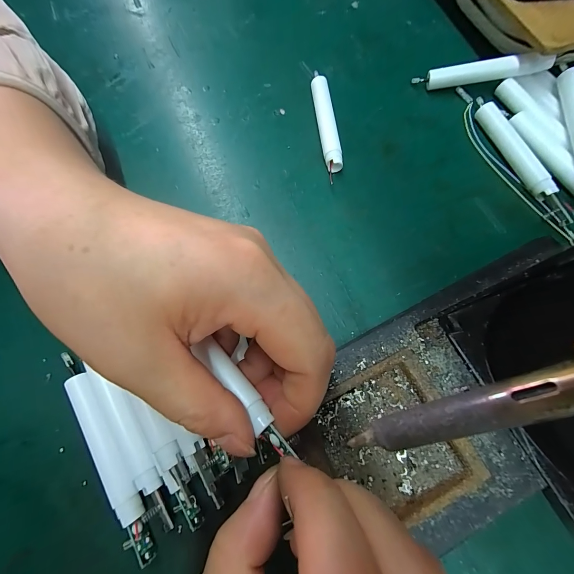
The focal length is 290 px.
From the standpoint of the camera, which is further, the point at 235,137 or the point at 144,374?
the point at 235,137

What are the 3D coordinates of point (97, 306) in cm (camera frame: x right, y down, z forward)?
(-5.5, 0.6, 8.3)

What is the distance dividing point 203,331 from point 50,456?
143 mm

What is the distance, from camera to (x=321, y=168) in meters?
0.205

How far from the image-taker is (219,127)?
22.4 cm

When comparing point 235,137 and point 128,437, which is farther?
point 235,137

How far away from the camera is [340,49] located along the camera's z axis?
238 mm

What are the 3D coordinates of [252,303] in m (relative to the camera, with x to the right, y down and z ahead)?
(-0.010, 0.005, 0.086)

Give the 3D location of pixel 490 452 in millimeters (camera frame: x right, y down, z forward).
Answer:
(101, 82, 141)

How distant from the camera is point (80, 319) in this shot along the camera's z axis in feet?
0.278

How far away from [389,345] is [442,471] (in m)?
0.067

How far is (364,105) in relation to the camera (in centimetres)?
22.5

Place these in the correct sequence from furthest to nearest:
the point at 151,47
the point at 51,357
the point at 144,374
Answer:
1. the point at 151,47
2. the point at 51,357
3. the point at 144,374

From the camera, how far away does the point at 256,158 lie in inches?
8.42

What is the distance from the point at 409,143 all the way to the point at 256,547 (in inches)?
9.78

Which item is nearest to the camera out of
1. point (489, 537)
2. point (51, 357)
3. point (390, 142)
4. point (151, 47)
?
point (489, 537)

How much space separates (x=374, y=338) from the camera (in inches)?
6.29

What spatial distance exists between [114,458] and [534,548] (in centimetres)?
21.4

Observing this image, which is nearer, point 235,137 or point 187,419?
point 187,419

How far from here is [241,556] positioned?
3.60 inches

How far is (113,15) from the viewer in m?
0.266

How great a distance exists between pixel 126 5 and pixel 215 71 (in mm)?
129

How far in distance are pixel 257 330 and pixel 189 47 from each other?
28.3 centimetres
